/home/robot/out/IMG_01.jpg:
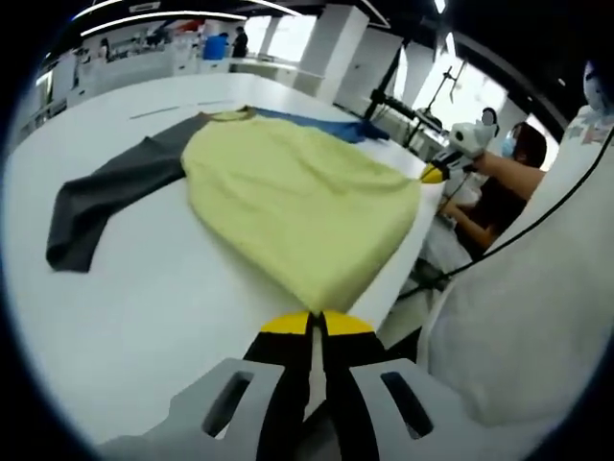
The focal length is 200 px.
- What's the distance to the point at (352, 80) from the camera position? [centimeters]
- 388.1 cm
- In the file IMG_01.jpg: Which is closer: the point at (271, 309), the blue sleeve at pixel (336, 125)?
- The point at (271, 309)
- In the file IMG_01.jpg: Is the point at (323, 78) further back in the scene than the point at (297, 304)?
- Yes
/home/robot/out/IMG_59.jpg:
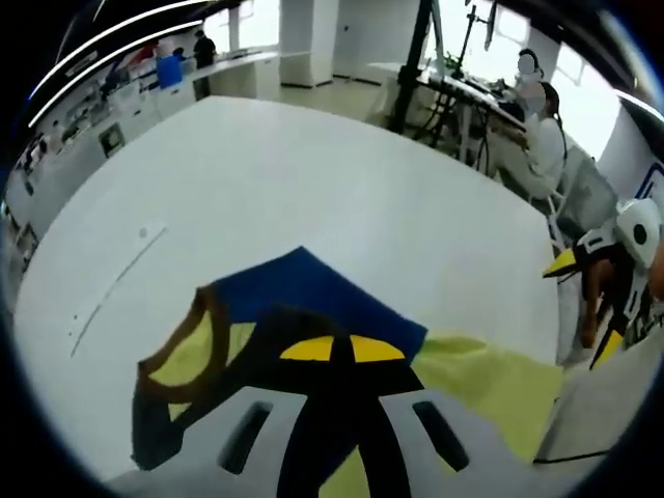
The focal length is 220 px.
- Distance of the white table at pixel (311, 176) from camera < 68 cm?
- Yes
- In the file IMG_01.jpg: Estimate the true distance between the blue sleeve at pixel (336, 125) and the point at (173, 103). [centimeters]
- 45.8 cm
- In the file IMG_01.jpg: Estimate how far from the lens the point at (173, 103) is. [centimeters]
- 35.9 cm
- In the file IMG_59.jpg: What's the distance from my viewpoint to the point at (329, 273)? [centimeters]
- 21.3 cm
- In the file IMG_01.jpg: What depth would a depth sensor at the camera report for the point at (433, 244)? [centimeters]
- 81.0 cm
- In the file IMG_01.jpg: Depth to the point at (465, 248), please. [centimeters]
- 74.8 cm
